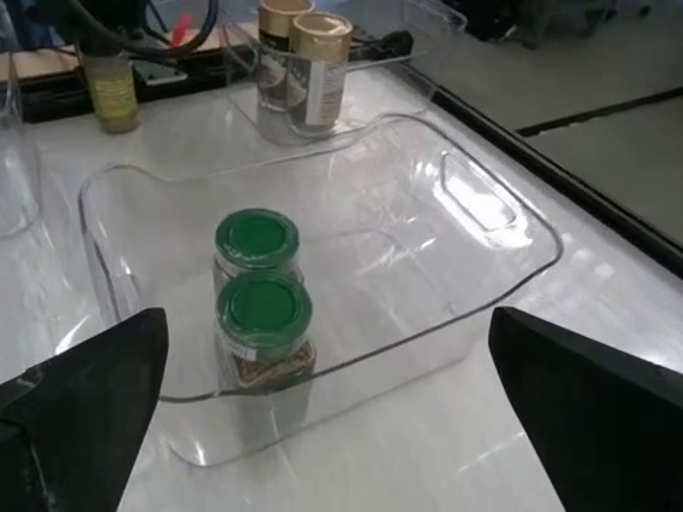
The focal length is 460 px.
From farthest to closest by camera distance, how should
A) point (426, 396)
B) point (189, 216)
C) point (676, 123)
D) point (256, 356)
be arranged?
1. point (676, 123)
2. point (189, 216)
3. point (426, 396)
4. point (256, 356)

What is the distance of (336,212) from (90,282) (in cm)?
21.9

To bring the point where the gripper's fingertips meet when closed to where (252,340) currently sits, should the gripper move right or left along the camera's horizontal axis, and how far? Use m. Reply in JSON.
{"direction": "left", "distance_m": 0.039}

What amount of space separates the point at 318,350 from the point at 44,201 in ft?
0.918

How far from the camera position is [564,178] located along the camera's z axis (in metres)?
0.501

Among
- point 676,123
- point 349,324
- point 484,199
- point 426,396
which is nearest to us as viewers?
point 426,396

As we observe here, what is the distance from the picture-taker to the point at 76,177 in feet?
1.365

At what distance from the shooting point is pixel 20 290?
12.64 inches

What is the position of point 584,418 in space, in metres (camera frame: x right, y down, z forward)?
(0.041, 0.028, 0.083)

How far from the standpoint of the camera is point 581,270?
1.405 ft

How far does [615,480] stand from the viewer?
7.7 centimetres

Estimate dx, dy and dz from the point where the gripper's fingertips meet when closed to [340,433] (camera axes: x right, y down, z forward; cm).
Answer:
(-0.1, 9.2, 18.0)

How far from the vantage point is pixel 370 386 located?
31.6cm

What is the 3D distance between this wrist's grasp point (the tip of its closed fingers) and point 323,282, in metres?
0.264

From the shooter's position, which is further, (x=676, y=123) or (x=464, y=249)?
(x=676, y=123)

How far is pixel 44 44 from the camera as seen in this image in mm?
572

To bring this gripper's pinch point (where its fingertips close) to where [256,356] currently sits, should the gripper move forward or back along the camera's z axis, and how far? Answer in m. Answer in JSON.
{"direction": "forward", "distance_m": 0.093}

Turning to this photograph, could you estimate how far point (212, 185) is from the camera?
1.427 ft

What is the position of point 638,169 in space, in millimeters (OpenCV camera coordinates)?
(1323, -386, 2200)

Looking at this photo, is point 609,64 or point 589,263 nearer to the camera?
point 589,263

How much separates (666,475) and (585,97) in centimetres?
304.5

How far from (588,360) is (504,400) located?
265mm

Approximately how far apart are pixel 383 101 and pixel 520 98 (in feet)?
7.410

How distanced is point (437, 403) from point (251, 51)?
40.0cm

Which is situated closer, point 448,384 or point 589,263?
point 448,384

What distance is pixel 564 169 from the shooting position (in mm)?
512

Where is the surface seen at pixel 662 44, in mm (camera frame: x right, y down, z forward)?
(2202, -1458, 3397)
